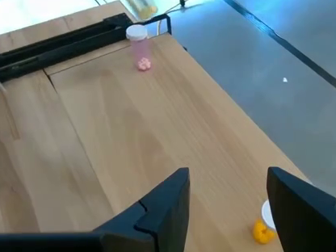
Pixel (14, 38) is further than pixel (240, 151) by how much in centimeters?
=> About 40.7 cm.
How far does the camera sit from pixel (186, 172) in centimeters?
=> About 10.0 cm.
Estimate depth: pixel (32, 77). Measure in centimeters.
=> About 62.5 cm.
Of the two, pixel (155, 98) and pixel (0, 194), which is closest to the camera?
=> Pixel (155, 98).
depth of pixel (205, 232)
Measure in centimeters.
=> About 25.2 cm.
what is distance between pixel (186, 172) and pixel (0, 194)
Measure in centimeters.
=> About 46.6 cm.
